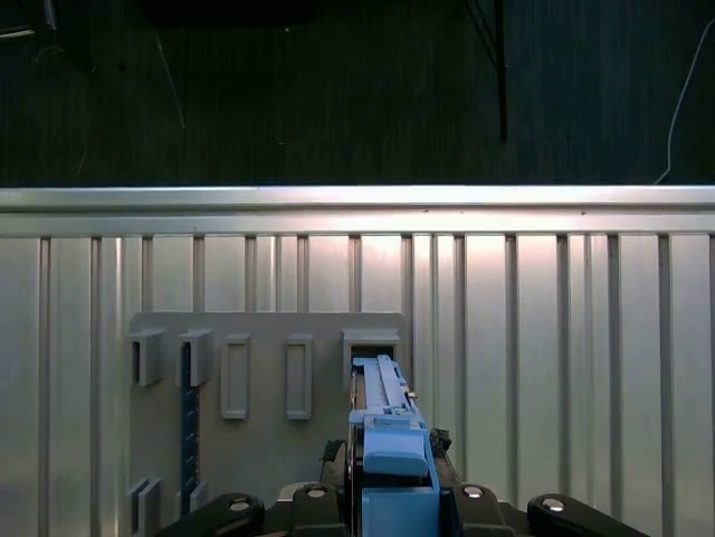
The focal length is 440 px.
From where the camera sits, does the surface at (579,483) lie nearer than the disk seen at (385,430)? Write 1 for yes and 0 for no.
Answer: 0
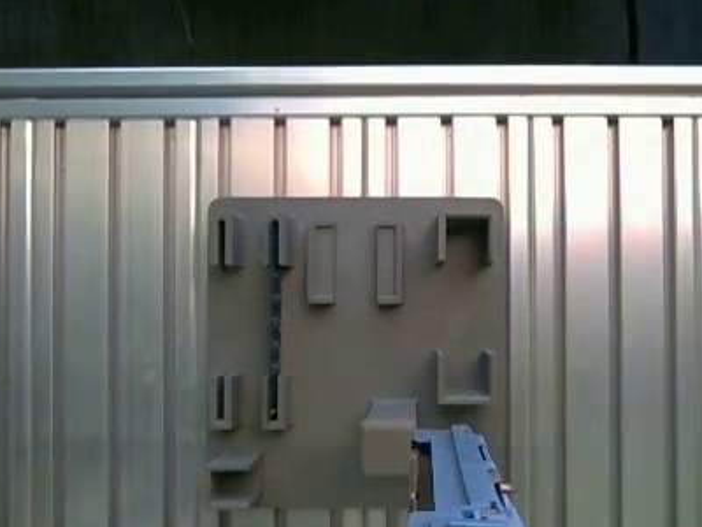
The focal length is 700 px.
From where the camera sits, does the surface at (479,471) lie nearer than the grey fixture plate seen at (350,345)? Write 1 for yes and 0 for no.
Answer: 1
